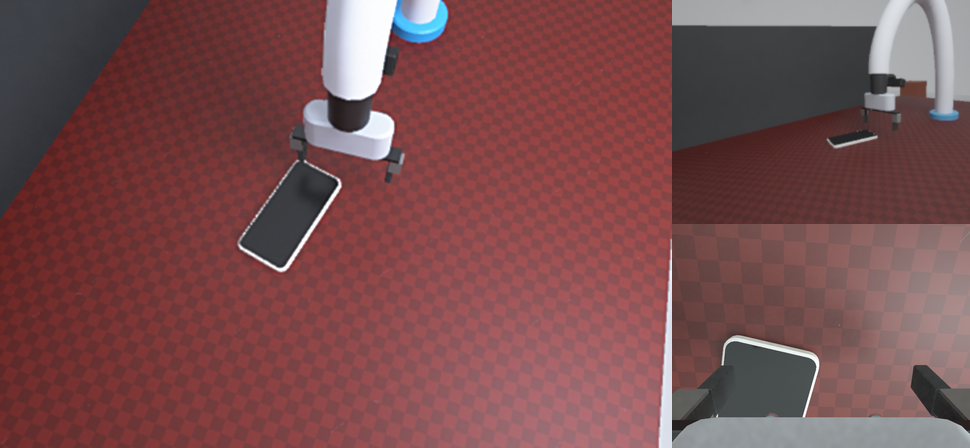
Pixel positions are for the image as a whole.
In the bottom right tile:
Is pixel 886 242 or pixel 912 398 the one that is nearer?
pixel 886 242

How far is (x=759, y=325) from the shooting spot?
0.152 m

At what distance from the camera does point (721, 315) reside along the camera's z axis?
0.490ft

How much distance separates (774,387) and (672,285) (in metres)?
0.099

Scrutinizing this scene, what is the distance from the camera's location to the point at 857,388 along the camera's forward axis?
0.564 ft

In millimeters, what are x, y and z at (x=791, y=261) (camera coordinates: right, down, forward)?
(-19, -48, 137)

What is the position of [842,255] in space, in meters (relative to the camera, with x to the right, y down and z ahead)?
(0.014, -0.052, 0.136)

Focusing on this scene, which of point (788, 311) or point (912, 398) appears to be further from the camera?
point (912, 398)

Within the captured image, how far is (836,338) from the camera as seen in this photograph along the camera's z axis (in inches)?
6.15

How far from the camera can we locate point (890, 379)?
169 millimetres

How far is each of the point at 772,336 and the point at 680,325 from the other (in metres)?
0.066

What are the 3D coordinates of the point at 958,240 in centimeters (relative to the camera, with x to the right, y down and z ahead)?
(8.7, -6.0, 13.3)

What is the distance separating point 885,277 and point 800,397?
10.8 cm

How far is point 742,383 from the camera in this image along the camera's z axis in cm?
16.0

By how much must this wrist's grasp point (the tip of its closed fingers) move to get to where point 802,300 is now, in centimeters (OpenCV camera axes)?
(-1.4, -4.8, 2.3)

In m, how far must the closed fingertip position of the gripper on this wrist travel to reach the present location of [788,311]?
0.054

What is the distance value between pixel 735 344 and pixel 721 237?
0.069 m

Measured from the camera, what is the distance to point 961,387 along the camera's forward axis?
0.564ft

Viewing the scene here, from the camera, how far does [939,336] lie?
0.512 ft

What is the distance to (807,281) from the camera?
142 mm

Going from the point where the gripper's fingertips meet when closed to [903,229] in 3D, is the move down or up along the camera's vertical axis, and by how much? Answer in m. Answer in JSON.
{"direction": "up", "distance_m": 0.089}

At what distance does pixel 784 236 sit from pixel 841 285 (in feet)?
0.155

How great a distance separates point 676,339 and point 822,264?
4.72 inches

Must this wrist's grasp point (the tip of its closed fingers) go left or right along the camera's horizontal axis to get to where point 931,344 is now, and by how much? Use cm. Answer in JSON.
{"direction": "right", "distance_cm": 8.2}
